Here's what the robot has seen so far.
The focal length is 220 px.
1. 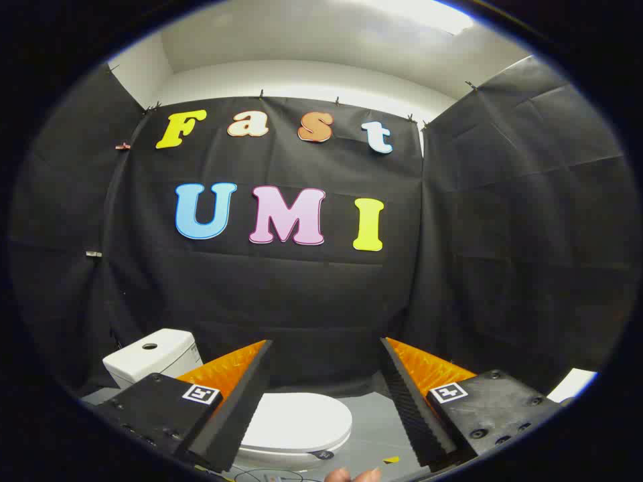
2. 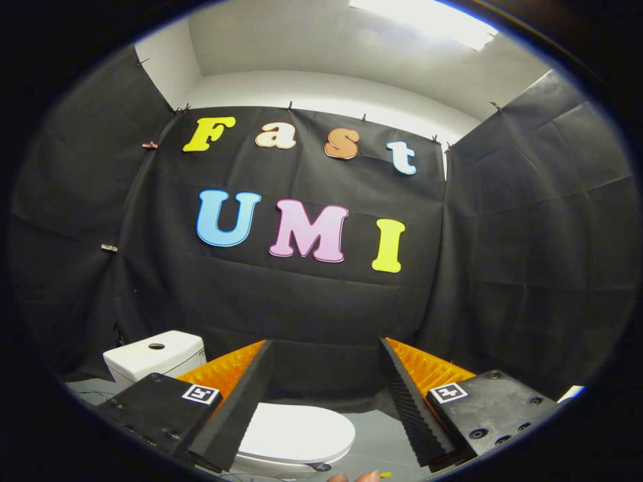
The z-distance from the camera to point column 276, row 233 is 99 centimetres.
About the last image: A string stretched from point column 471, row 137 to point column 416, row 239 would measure 83 centimetres.
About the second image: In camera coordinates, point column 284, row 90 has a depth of 119 centimetres.
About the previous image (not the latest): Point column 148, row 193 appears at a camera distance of 84 centimetres.
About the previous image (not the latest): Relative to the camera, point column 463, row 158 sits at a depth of 85 centimetres.
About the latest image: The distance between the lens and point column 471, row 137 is 94 centimetres.
